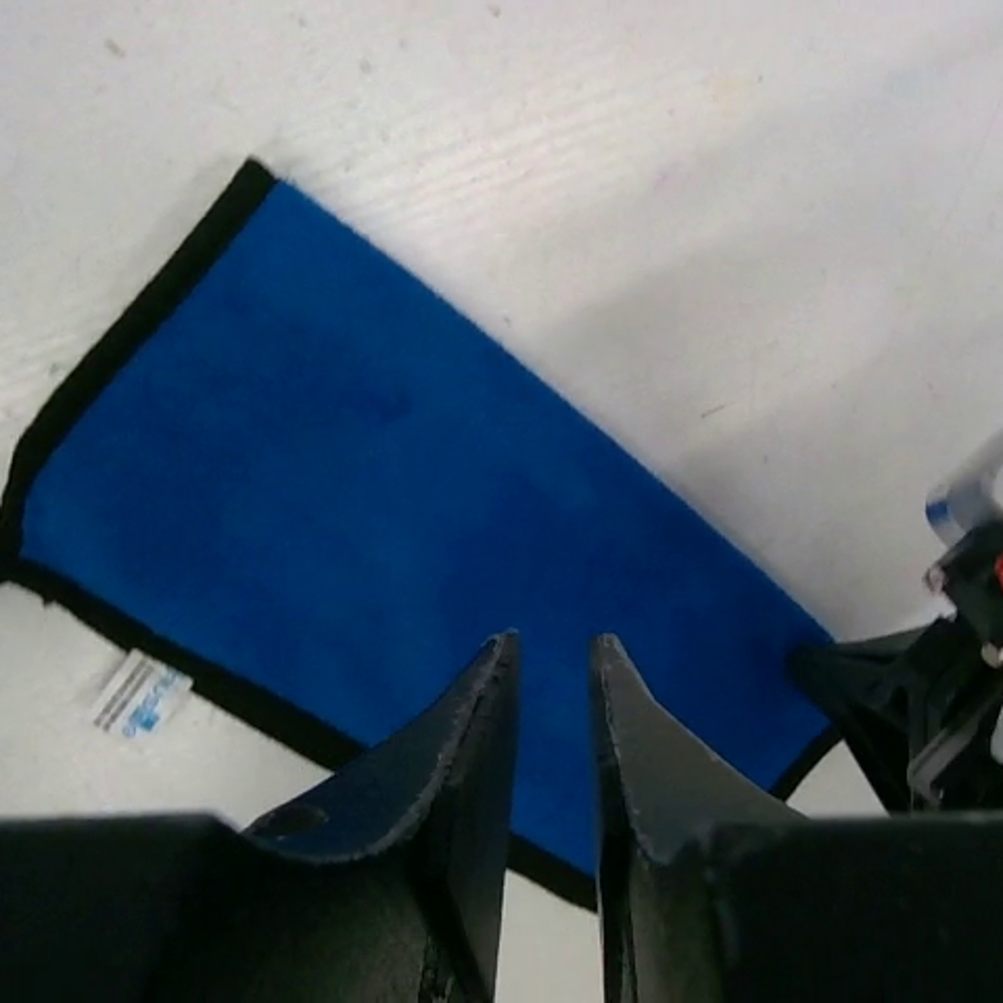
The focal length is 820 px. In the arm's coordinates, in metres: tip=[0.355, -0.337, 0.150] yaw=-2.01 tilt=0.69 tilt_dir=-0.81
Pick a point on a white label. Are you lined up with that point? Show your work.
White label: at (143, 694)
Spot straight below the gripper: (455, 502)
Offset right in the picture ≈ -0.100 m
Offset up in the picture ≈ -0.058 m
Picture right, in the arm's axes = (cos(yaw), sin(yaw)) = (cos(-2.01), sin(-2.01)) = (-0.425, -0.905)
Picture up, in the arm's axes = (-sin(yaw), cos(yaw)) = (0.905, -0.425)
Move = offset right * picture right + offset up * picture up = -0.100 * (-0.425, -0.905) + (-0.058) * (0.905, -0.425) = (-0.010, 0.115) m
Target = tip + move = (0.355, -0.337) + (-0.010, 0.115) = (0.345, -0.222) m
Distance to move = sqrt((-0.010)^2 + 0.115^2) = 0.115 m
Lined up (within 0.02 m)? 0.115 >= 0.02, so no
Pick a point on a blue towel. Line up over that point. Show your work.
Blue towel: at (297, 481)
Spot straight below the gripper: (455, 502)
Offset right in the picture ≈ -0.049 m
Offset up in the picture ≈ 0.009 m
Picture right, in the arm's axes = (cos(yaw), sin(yaw)) = (cos(-2.01), sin(-2.01)) = (-0.425, -0.905)
Picture up, in the arm's axes = (-sin(yaw), cos(yaw)) = (0.905, -0.425)
Move = offset right * picture right + offset up * picture up = -0.049 * (-0.425, -0.905) + 0.009 * (0.905, -0.425) = (0.029, 0.041) m
Target = tip + move = (0.355, -0.337) + (0.029, 0.041) = (0.384, -0.296) m
Distance to move = sqrt(0.029^2 + 0.041^2) = 0.050 m
Lined up before moving (within 0.02 m)? 0.050 >= 0.02, so no
